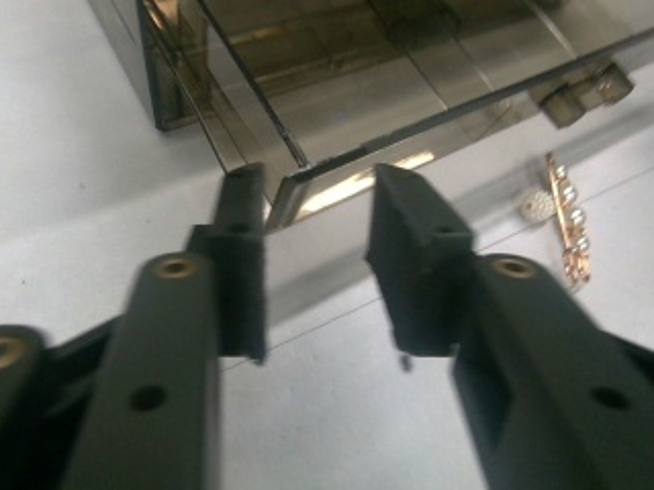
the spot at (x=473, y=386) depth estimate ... 7.8 cm
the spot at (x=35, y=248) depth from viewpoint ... 12.8 cm
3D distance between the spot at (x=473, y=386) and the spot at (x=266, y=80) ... 14.0 cm
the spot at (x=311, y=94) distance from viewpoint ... 18.3 cm
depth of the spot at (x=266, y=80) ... 17.3 cm
